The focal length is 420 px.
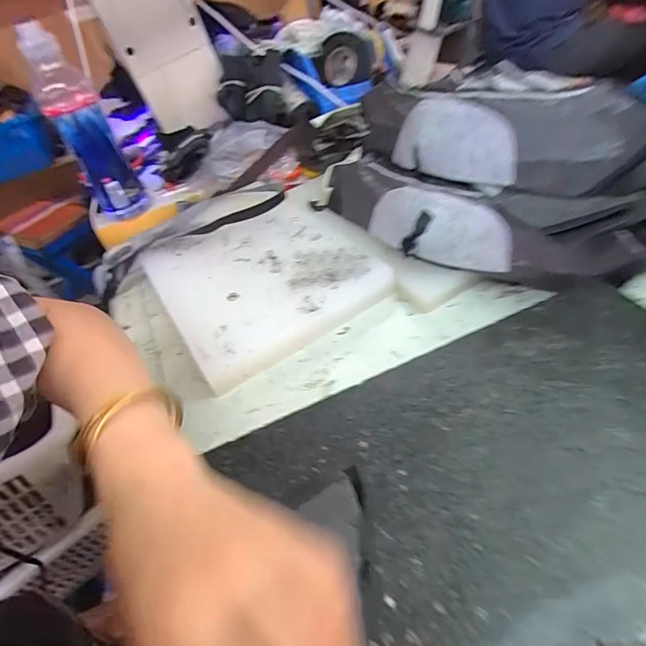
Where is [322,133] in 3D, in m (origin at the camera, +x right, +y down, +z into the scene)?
(-0.001, -0.271, 0.600)

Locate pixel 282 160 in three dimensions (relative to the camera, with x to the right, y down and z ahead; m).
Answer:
(-0.056, -0.227, 0.582)

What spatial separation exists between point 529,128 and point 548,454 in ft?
0.784

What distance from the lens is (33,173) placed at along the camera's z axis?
3.878ft

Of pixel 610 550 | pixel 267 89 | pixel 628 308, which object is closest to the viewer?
pixel 610 550

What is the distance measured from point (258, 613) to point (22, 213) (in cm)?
142.5

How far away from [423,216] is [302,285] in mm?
127

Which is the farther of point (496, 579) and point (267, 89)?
point (267, 89)

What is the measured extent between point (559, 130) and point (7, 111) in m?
1.334

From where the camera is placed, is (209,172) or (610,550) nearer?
(610,550)

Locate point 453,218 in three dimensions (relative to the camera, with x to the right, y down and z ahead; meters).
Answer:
(0.114, -0.091, 0.367)

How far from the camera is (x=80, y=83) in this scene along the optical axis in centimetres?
47.0

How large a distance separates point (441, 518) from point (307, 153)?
50.2 centimetres

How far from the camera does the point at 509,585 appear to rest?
208mm

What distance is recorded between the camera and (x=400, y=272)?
15.58 inches

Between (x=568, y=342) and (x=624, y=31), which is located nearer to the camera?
(x=568, y=342)

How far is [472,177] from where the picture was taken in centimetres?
35.5

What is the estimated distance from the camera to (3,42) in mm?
1006

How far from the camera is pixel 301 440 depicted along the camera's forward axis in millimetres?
292

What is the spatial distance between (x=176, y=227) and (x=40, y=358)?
0.282 metres

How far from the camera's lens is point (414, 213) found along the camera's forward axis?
38.5cm

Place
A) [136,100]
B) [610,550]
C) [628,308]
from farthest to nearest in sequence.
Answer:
[136,100]
[628,308]
[610,550]

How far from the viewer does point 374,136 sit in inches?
18.61
